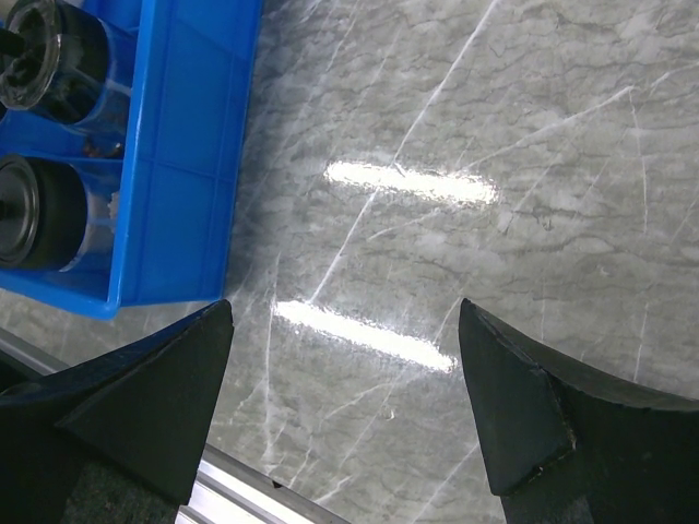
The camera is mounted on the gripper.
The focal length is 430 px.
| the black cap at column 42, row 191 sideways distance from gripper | Left: 15 cm. |
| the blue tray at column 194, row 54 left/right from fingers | Left: 9 cm. |
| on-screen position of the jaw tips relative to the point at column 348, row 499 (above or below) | Above. |
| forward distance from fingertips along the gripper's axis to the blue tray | 17 cm. |
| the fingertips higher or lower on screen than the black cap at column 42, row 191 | Lower. |
